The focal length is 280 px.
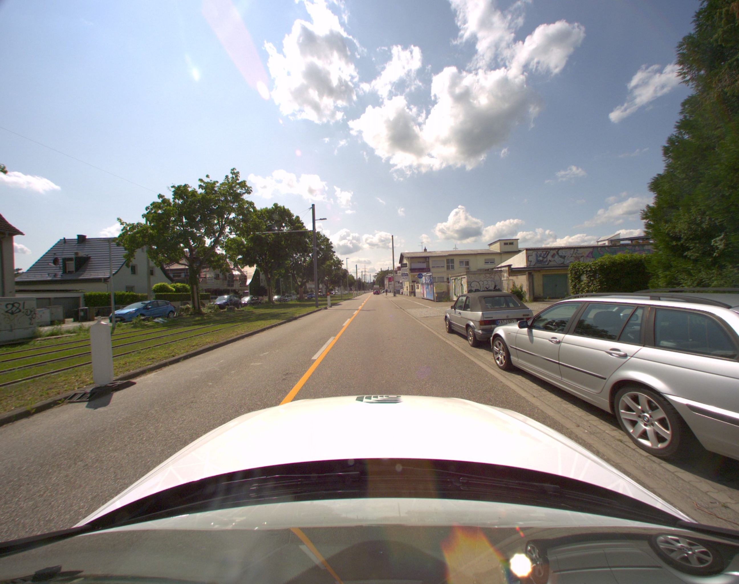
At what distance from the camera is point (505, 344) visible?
16.6 ft

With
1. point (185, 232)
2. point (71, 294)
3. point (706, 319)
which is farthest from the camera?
point (71, 294)

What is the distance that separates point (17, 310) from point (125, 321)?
6337 mm

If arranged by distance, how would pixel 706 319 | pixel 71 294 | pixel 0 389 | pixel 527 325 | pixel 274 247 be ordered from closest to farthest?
pixel 706 319, pixel 527 325, pixel 0 389, pixel 71 294, pixel 274 247

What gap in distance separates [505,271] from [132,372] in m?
25.6

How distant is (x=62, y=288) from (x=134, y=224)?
21.1m

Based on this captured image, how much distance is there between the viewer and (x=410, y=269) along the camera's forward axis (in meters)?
51.0

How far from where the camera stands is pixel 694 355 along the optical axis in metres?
2.27

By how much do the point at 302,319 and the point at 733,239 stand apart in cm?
1615

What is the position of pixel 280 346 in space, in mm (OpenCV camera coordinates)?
(-2778, 1625, 8197)

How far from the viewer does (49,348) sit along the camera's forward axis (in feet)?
32.6

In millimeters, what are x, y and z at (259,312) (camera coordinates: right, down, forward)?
(-9795, 1895, 23401)

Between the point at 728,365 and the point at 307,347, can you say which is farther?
the point at 307,347

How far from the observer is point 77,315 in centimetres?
2187

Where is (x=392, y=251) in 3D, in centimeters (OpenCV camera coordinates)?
(361, -778, 5608)

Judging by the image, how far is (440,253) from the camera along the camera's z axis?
50388 millimetres

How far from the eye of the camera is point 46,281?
29208mm

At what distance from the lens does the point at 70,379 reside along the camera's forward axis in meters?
5.71

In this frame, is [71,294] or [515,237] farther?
[515,237]

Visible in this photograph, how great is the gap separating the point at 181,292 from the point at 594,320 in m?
41.5

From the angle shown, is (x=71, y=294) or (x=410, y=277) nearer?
(x=71, y=294)

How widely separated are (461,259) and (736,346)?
172ft

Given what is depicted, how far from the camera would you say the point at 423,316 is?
600 inches
